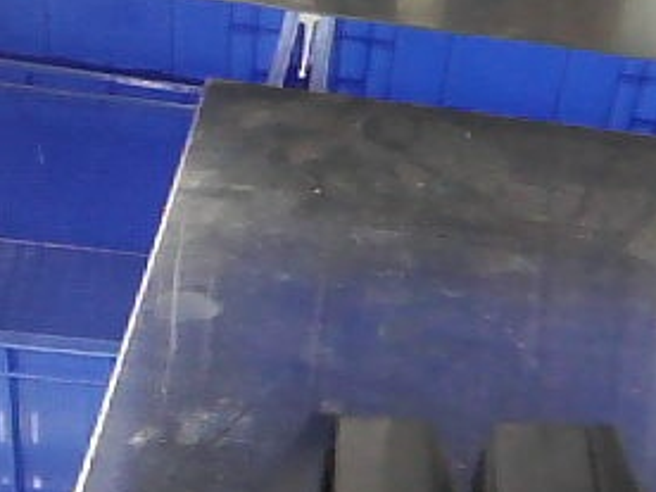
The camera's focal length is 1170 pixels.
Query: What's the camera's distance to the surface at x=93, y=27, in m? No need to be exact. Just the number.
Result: 1.28
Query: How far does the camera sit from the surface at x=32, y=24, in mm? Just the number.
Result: 1309
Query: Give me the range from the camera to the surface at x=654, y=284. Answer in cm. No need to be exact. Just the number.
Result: 47
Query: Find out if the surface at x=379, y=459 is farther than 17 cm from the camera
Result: No
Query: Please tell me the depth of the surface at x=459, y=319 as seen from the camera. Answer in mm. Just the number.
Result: 440
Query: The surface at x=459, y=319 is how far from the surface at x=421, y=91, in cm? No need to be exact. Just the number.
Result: 70
